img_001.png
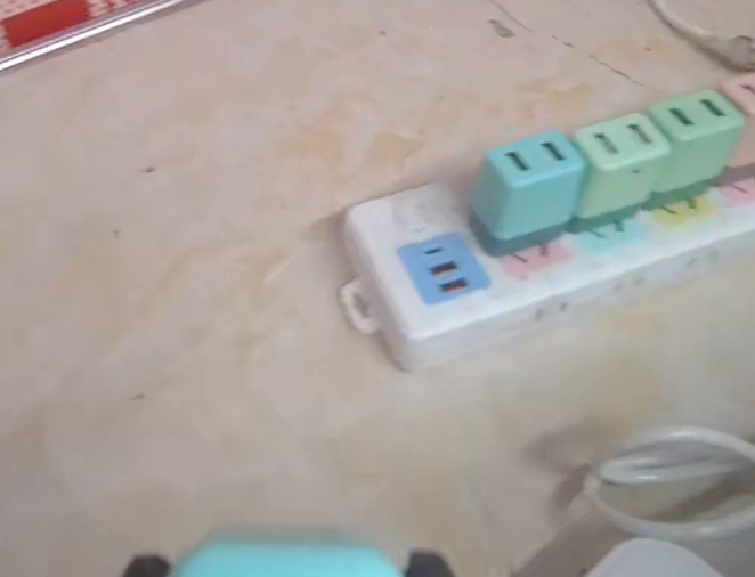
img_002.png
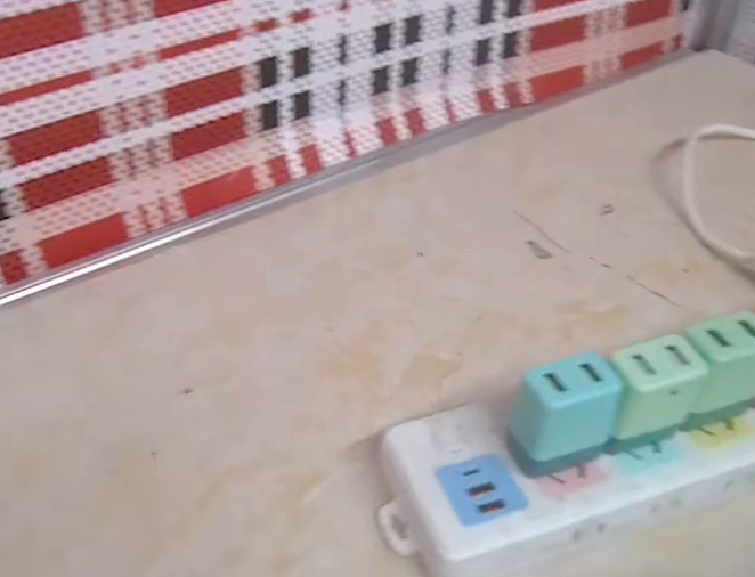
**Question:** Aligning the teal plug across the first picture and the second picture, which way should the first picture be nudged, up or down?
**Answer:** Down.

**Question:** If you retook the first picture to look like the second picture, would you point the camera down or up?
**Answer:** Up.

